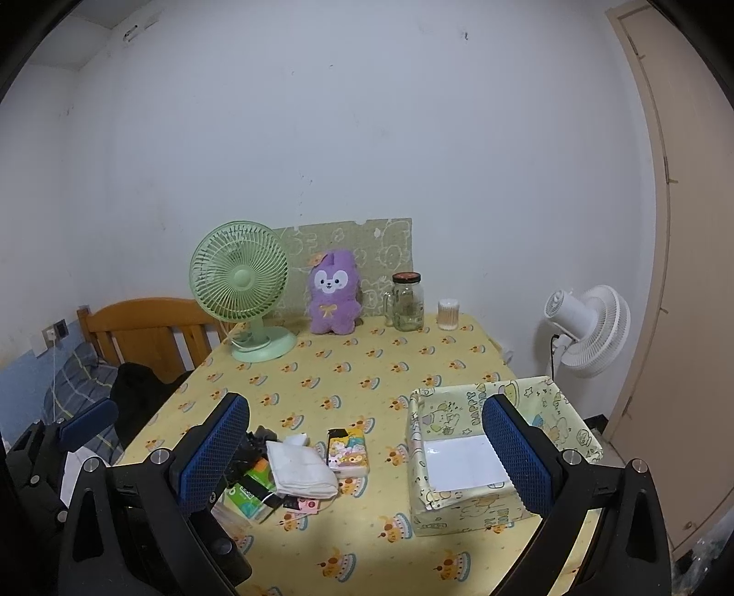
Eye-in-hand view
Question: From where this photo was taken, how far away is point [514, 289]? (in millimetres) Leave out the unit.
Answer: 792

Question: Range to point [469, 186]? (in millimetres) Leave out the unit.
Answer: 692

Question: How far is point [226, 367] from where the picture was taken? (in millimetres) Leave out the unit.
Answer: 598

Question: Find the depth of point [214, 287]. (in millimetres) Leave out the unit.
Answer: 506

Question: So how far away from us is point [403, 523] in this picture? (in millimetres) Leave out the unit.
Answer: 250

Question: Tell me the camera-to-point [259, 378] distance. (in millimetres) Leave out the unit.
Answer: 555

